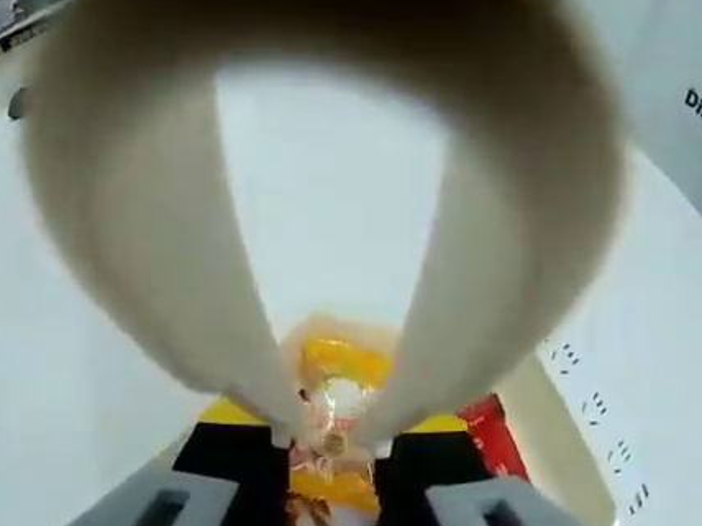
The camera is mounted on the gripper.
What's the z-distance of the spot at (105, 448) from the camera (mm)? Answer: 119 millimetres
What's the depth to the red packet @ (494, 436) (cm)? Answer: 13.6 centimetres
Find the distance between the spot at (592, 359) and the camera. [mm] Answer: 189 millimetres
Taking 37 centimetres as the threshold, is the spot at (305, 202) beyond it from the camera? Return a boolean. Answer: False
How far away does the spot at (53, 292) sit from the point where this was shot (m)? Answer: 0.161 metres
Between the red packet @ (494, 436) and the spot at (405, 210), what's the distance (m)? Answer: 0.171 metres
